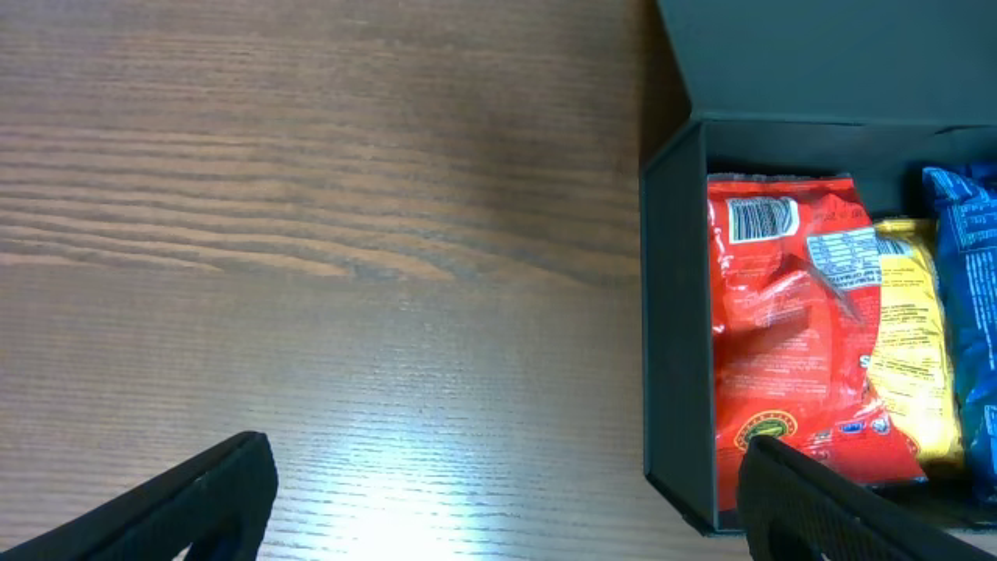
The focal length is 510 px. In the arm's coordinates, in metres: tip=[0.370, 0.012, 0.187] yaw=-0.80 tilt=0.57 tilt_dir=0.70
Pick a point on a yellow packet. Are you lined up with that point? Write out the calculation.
Yellow packet: pixel (912, 363)
Spot straight below the gripper: (483, 379)
Offset right in the picture ~ 0.215 m
Offset up in the picture ~ 0.013 m
Picture right, in the arm's axes = (cos(yaw), sin(yaw)) = (cos(-0.80), sin(-0.80)) = (0.697, -0.717)
Picture up, in the arm's axes = (-sin(yaw), cos(yaw)) = (0.717, 0.697)
Move = offset right * picture right + offset up * picture up = 0.215 * (0.697, -0.717) + 0.013 * (0.717, 0.697) = (0.159, -0.145) m
New position = tip + move = (0.370, 0.012) + (0.159, -0.145) = (0.529, -0.133) m
Distance to move = sqrt(0.159**2 + (-0.145)**2) = 0.215 m
Lined up (within 0.02 m)? 0.215 >= 0.02, so no
